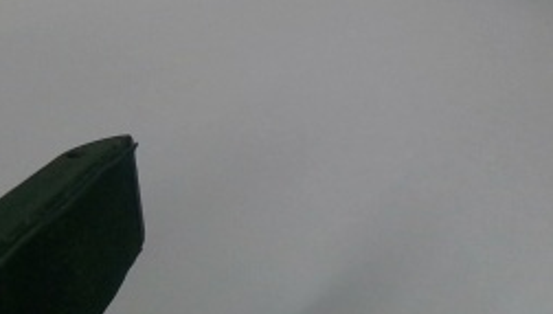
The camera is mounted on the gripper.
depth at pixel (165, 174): 7.9 in
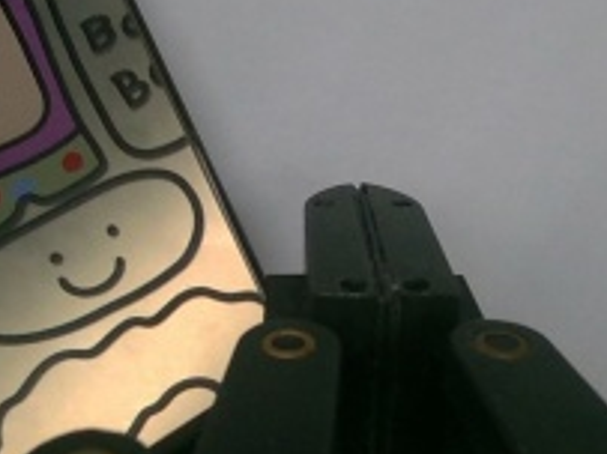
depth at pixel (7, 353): 4.3 in
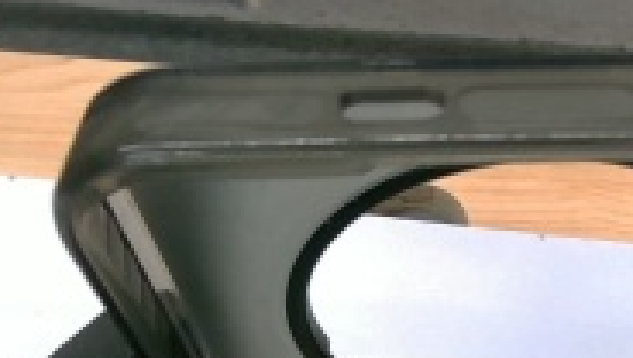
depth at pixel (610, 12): 54.0 in
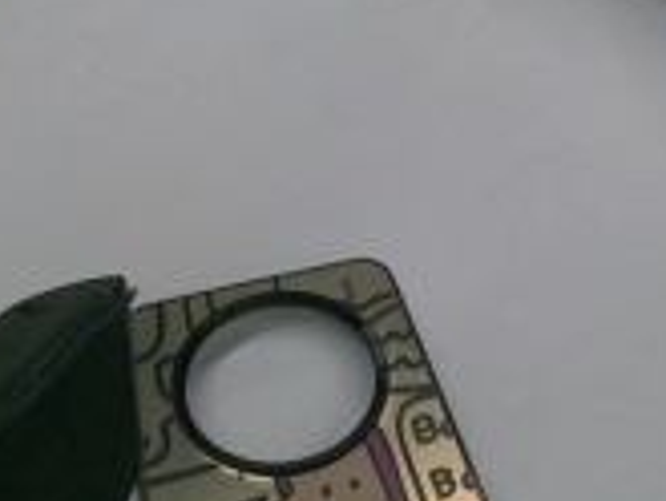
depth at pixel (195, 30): 13.8 in
